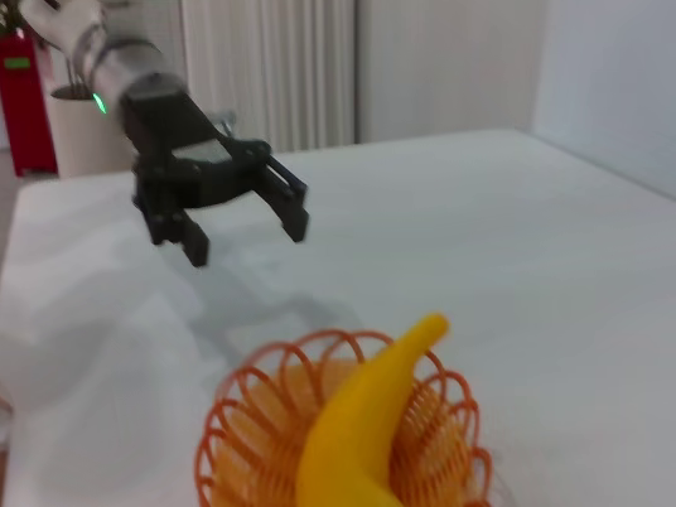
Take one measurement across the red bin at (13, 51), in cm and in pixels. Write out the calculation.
Physical size ≈ 55.7 cm
Opposite edges: (9, 37), (37, 169)
Apparent size = √((37 − 9)² + (169 − 37)²) = 135 px
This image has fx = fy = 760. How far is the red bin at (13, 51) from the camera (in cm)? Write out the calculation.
Depth = focal length × physical size ÷ apparent size = 760 × 55.7 ÷ 135 = 313.6 cm
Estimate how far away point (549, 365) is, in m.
0.488
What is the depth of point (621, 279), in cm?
59.3
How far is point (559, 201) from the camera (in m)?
0.750
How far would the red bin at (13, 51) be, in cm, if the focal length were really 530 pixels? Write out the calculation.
Depth = focal length × physical size ÷ apparent size = 530 × 55.7 ÷ 135 = 218.7 cm
